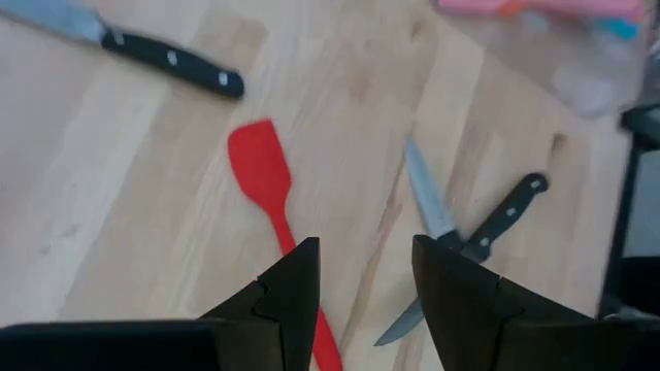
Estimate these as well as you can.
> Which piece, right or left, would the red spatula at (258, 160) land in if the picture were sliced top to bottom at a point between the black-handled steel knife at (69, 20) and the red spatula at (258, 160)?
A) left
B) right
B
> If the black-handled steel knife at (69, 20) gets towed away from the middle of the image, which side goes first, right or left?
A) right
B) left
B
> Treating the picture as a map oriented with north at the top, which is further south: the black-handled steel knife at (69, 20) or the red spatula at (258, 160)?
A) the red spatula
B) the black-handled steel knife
A
